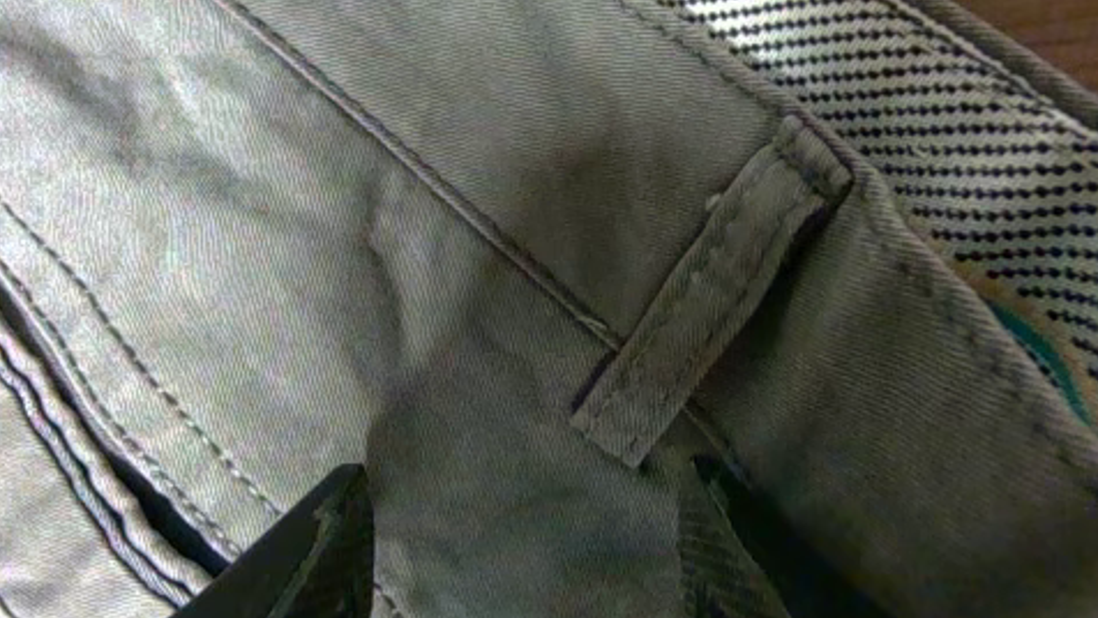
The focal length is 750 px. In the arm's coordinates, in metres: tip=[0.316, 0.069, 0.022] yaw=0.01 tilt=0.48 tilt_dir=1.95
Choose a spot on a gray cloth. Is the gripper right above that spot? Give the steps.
Gray cloth: pixel (137, 190)
Going straight down, the gripper lands at: (538, 490)
Gap right in the image: about -0.076 m
Gap up in the image: about 0.046 m
Image right, in the arm's axes = (cos(yaw), sin(yaw)) = (cos(0.01), sin(0.01)) = (1.000, 0.010)
Image up, in the arm's axes = (-sin(yaw), cos(yaw)) = (-0.010, 1.000)
Move = gap right * image right + gap up * image up = -0.076 * (1.000, 0.010) + 0.046 * (-0.010, 1.000) = (-0.076, 0.045) m
Target = tip + move = (0.316, 0.069) + (-0.076, 0.045) = (0.240, 0.114) m
Distance to move = sqrt((-0.076)^2 + 0.045^2) = 0.088 m
Lined up (within 0.02 m)? 0.088 >= 0.02, so no
